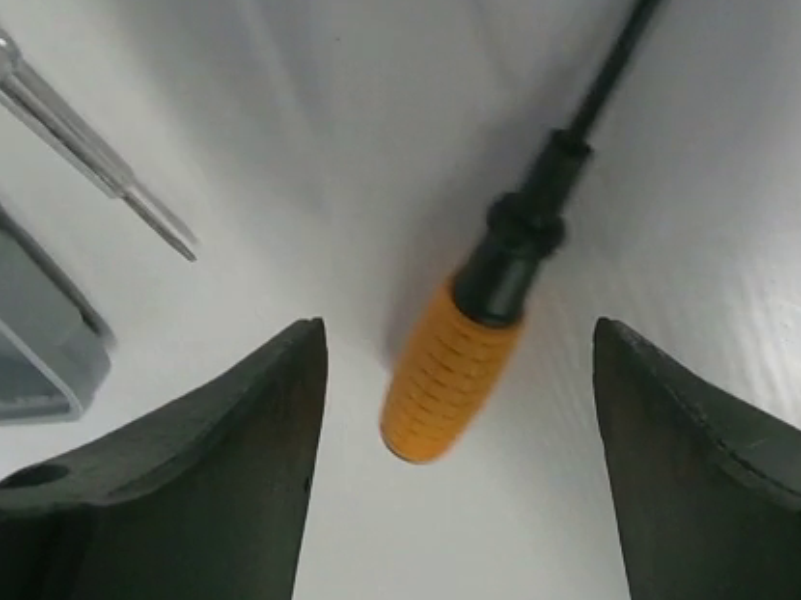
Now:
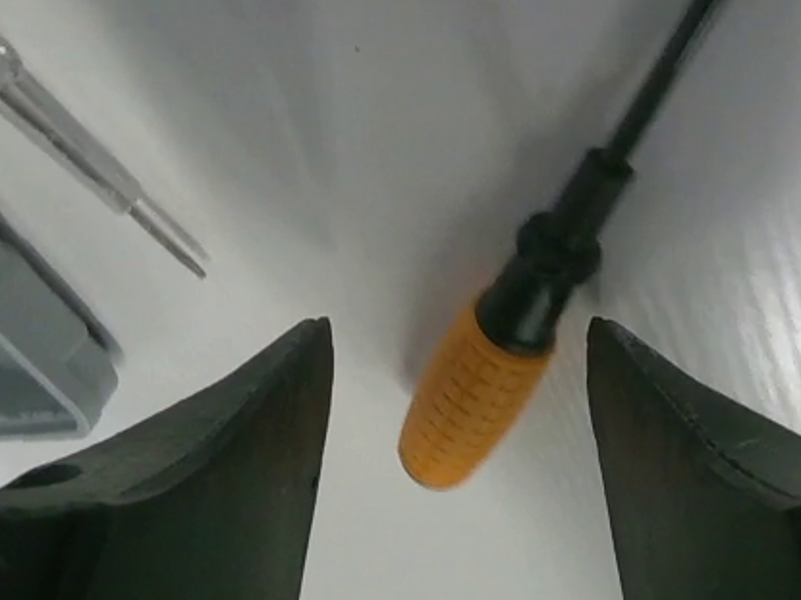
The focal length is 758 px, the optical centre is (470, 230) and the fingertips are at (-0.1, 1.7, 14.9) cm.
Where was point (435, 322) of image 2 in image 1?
[414, 300]
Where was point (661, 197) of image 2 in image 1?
[623, 178]
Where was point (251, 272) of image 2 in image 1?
[241, 253]
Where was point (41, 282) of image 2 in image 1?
[37, 269]
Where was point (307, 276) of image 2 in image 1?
[299, 251]
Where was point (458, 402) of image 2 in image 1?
[434, 375]
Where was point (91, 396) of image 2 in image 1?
[85, 378]
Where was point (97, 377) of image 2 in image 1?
[90, 360]
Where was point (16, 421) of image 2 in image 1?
[12, 406]
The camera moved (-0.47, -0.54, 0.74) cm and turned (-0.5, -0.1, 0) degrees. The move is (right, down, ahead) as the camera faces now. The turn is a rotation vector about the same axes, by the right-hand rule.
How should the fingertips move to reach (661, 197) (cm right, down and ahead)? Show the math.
In image 1: (623, 178)
Lens distortion: small
With the camera's turn undone = (623, 178) rotated by (0.5, 0.1, 0) degrees = (624, 171)
Shift in x = 624 - 661 = -37 px
Pixels from centre = 624 - 470 = 154 px
Depth = (focal length * move right - pixels from centre * move ahead) / shift = (758 * (-0.47) - 154 * 0.74) / (-37) = (-356.26 - 113.96) / (-37) = -470.22 / (-37) = 12.7 cm
Right of the camera = (x - centre x) * depth / focal length = (661 - 470) * 12.7 / 758 = 3.2 cm
Down from the camera = (y - centre y) * depth / focal length = (197 - 230) * 12.7 / 758 = -0.6 cm
Offset = (right, down, depth) - fingertips = (3.2, -0.6, 12.7) - (-0.1, 1.7, 14.9) = (3.3, -2.3, -2.2) cm
Between the fingers? no
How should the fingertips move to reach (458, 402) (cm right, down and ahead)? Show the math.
In image 1: (434, 375)
Lens distortion: small
With the camera's turn undone = (434, 375) rotated by (0.5, 0.1, 0) degrees = (435, 368)
Shift in y = 368 - 402 = -34 px
Pixels from centre = 368 - 230 = 138 px
Depth = (focal length * move down - pixels from centre * move ahead) / shift = (758 * (-0.54) - 138 * 0.74) / (-34) = (-409.32 - 102.12) / (-34) = -511.44 / (-34) = 15.0 cm
Right of the camera = (x - centre x) * depth / focal length = (458 - 470) * 15.0 / 758 = -0.2 cm
Down from the camera = (y - centre y) * depth / focal length = (402 - 230) * 15.0 / 758 = 3.4 cm
Offset = (right, down, depth) - fingertips = (-0.2, 3.4, 15.0) - (-0.1, 1.7, 14.9) = (-0.1, 1.7, 0.1) cm
Between the fingers? maybe
